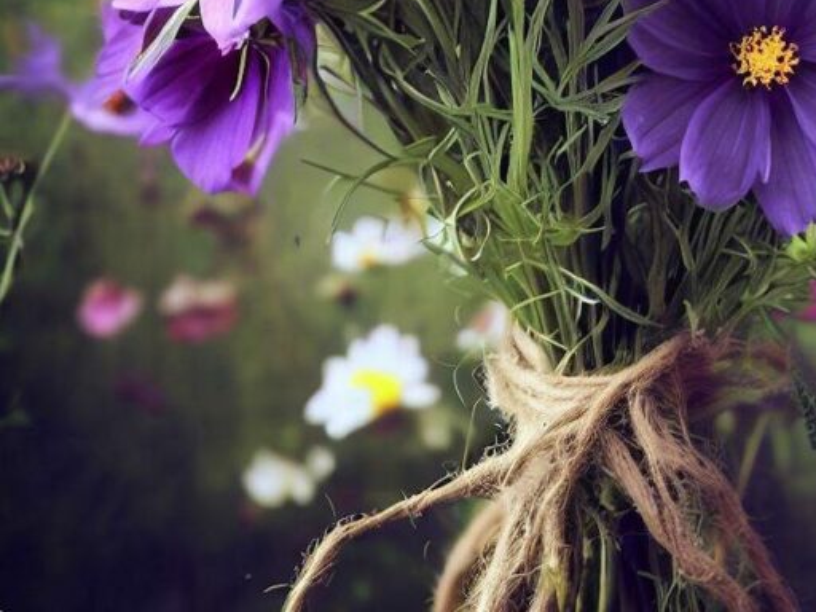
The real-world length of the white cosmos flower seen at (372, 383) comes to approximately 45 mm.
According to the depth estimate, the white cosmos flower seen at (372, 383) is 792 mm from the camera.
